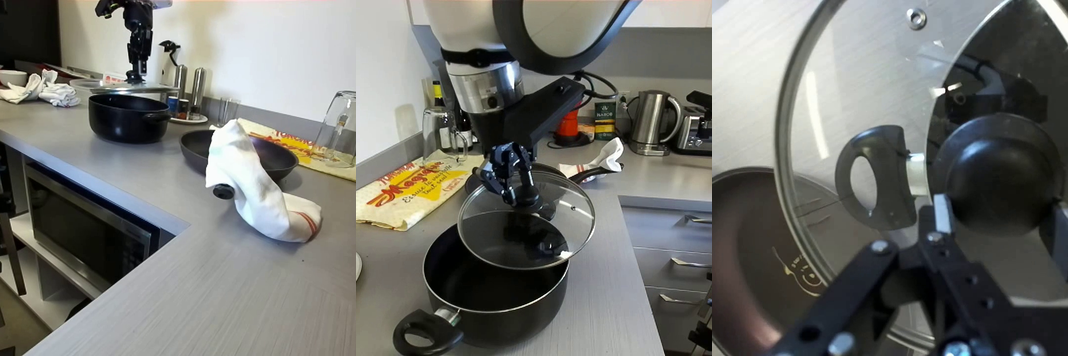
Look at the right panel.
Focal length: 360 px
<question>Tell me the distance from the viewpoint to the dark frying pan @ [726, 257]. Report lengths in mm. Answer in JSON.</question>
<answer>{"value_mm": 499}</answer>
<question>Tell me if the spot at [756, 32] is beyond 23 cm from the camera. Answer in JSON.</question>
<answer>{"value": true}</answer>
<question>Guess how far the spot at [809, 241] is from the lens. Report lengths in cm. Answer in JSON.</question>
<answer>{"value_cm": 23.3}</answer>
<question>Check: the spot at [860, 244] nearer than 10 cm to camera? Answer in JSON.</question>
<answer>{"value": false}</answer>
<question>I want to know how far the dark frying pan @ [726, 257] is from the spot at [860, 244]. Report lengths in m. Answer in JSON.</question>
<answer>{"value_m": 0.335}</answer>
